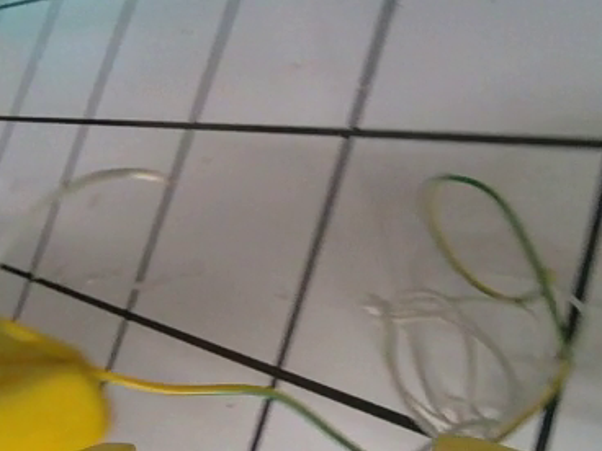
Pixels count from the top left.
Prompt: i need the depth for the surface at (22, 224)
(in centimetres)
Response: approx. 40.0 cm

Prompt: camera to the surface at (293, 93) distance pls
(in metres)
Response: approx. 0.291 m

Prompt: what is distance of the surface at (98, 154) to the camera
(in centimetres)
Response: approx. 37.2 cm

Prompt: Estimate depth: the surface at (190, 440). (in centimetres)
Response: approx. 26.4 cm

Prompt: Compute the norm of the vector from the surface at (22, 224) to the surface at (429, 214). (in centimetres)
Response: approx. 27.8 cm

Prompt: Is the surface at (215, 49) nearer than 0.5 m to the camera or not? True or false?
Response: true

